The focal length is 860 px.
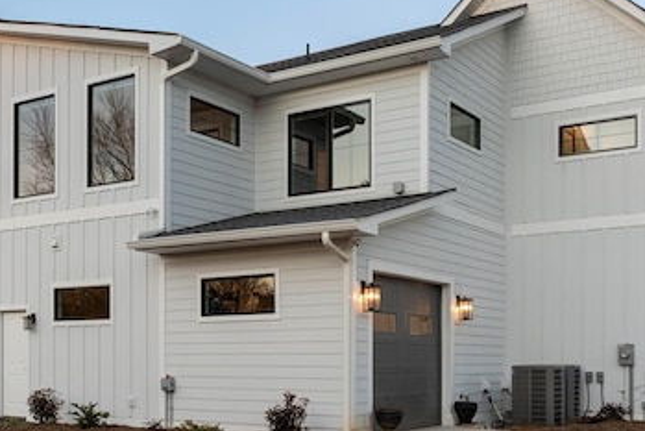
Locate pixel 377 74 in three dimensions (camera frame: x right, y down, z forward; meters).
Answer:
(0.88, -2.25, 13.83)

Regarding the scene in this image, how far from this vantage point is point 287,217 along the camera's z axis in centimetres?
1274

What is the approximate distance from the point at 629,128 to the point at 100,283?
921 cm

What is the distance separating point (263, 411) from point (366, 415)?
1429 mm

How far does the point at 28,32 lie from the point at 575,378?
10.9m

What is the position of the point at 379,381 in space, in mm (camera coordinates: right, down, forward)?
(789, 2318, 12208)

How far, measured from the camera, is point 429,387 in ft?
44.7

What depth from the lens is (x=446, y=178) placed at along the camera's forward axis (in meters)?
13.9

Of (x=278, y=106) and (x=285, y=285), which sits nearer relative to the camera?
(x=285, y=285)

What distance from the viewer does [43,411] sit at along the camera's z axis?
1346 cm

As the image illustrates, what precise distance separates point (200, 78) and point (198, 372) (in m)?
4.65

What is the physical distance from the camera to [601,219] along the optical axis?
49.4ft

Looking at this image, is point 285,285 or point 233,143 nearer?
point 285,285

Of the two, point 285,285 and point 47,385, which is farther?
point 47,385

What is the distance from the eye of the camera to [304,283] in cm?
1170

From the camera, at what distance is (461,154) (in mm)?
14445

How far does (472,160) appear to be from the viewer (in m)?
14.8

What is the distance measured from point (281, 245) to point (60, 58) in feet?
18.5

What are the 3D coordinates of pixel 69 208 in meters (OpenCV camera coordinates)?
(-4.21, -0.12, 14.10)

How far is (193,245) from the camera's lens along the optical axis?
1208cm

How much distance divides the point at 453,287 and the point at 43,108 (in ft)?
25.0
